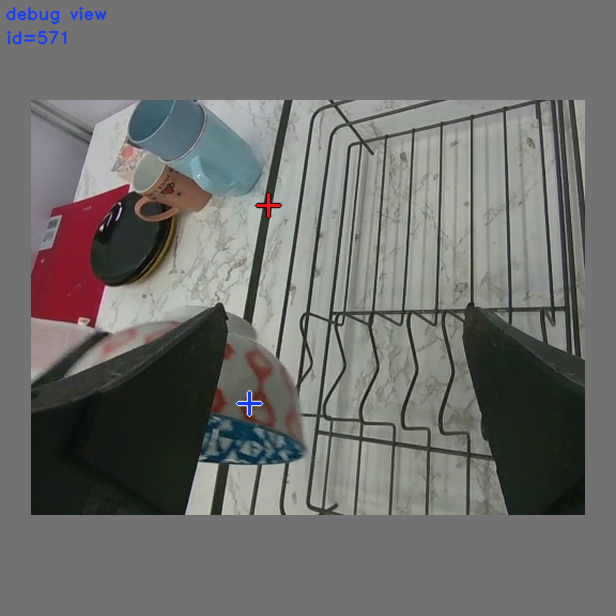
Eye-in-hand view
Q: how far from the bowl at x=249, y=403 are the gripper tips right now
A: Approximately 1.9 inches.
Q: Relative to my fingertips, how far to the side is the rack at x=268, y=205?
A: Left by 2.7 inches.
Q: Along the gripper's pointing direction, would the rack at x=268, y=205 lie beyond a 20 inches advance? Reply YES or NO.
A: NO.
